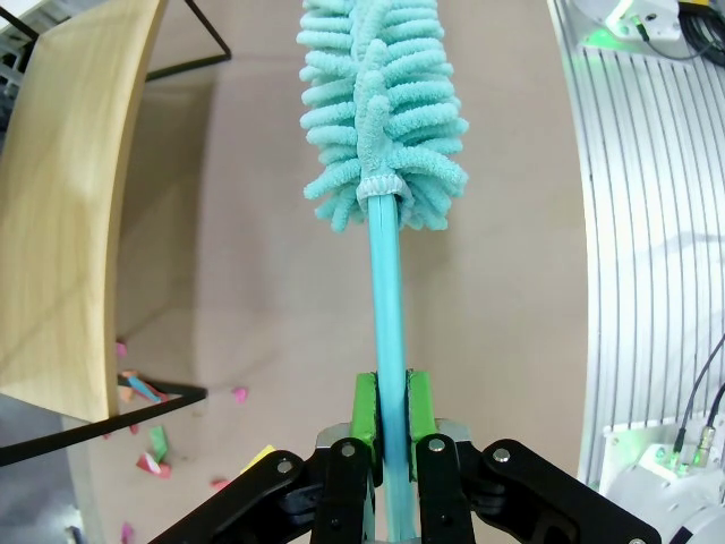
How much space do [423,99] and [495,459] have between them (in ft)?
0.38

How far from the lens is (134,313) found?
430mm

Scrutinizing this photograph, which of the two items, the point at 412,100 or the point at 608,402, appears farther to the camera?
the point at 608,402

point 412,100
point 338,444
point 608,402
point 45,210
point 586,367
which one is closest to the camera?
point 338,444

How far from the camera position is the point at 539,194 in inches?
15.08

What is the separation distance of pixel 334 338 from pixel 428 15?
309mm

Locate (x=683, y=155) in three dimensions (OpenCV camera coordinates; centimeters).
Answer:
(50.3, -19.6, 49.6)

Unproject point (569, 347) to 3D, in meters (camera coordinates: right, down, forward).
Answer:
(0.198, 0.067, 0.368)

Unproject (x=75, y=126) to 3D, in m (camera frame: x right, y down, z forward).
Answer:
(-0.256, -0.134, 0.278)

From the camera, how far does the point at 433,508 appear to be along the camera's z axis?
0.08m

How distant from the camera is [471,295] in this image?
384 mm

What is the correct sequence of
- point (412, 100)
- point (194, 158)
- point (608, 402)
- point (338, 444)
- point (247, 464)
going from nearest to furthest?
1. point (338, 444)
2. point (412, 100)
3. point (247, 464)
4. point (194, 158)
5. point (608, 402)

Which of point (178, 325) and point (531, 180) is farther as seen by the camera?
point (178, 325)

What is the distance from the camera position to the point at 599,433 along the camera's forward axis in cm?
47.8

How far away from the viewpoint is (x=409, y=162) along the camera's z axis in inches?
5.12

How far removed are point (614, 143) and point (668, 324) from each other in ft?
0.92

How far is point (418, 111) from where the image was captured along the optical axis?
13.1cm

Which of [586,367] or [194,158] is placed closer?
[586,367]

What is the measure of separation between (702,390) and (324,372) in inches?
21.95

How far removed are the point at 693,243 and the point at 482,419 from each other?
444mm

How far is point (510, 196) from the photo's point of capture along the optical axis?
386 millimetres

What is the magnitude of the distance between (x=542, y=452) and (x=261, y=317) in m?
0.32

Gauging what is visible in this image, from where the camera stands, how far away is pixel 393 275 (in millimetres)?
133
